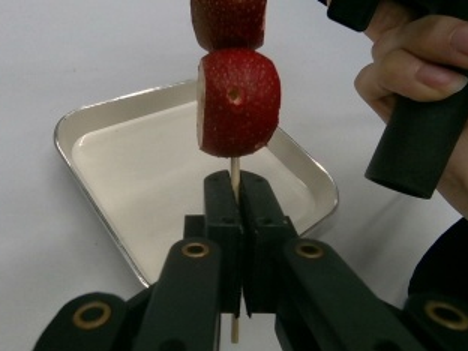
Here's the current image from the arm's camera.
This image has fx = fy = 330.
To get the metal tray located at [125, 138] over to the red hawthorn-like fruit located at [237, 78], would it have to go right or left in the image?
Right
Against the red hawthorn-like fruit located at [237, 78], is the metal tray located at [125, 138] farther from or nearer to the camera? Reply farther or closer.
Farther
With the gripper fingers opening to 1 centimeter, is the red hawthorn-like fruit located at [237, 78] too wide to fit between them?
Yes
